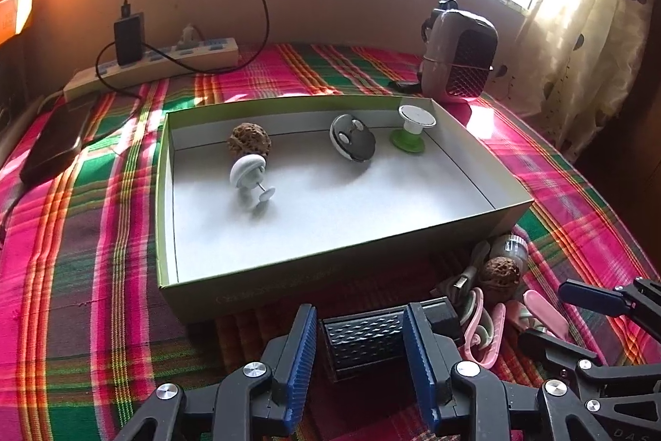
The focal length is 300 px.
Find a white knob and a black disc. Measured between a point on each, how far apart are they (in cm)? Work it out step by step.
White knob: at (249, 175), depth ≈ 17.2 cm
Black disc: at (352, 139), depth ≈ 22.0 cm
Offset across the image ≈ 7.2 cm
Depth offset = 22.0 − 17.2 = 4.8 cm
Distance = √(offset across the image² + depth offset²) = √(7.2² + 4.8²) = 8.7 cm
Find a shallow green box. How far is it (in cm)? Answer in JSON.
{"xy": [282, 290], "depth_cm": 13.3}
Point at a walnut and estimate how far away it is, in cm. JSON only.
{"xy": [249, 139], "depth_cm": 18.1}
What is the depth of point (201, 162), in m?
0.192
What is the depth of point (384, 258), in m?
0.154
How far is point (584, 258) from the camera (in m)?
0.230
